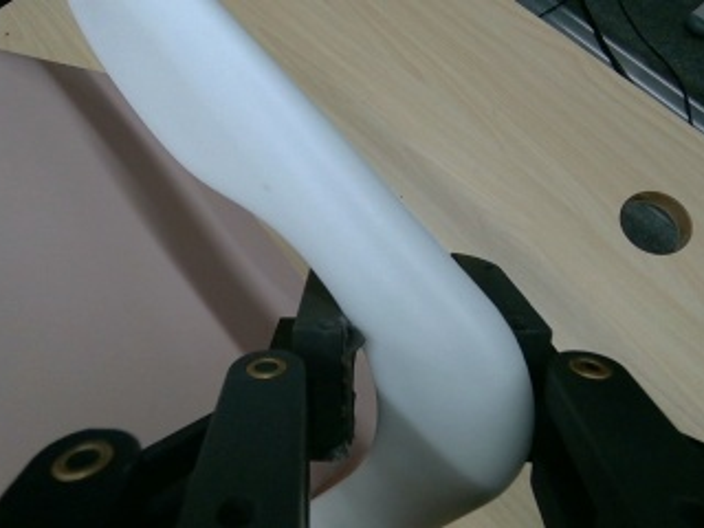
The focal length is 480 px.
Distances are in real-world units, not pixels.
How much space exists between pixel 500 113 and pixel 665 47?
41.44 inches

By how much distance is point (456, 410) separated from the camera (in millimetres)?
77

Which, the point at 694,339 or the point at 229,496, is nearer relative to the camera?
the point at 229,496

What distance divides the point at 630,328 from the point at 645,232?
0.252 ft

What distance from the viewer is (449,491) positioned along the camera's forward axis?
0.08m

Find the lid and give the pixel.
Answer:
[60, 273]

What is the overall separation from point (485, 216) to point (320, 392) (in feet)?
0.96

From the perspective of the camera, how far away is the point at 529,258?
0.34m

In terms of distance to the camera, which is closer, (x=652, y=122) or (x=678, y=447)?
(x=678, y=447)

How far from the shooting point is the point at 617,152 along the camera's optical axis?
1.166ft

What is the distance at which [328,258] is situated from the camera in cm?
8.3

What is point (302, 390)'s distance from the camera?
0.220 feet

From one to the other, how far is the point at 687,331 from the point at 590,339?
6.4 centimetres

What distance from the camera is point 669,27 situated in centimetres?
113.3

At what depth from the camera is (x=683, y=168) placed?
13.67 inches

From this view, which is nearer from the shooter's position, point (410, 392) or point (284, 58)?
point (410, 392)

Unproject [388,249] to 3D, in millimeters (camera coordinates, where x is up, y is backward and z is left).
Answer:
(2, -79, -6)

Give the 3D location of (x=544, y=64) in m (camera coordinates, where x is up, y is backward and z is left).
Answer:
(0.163, -0.386, -0.158)
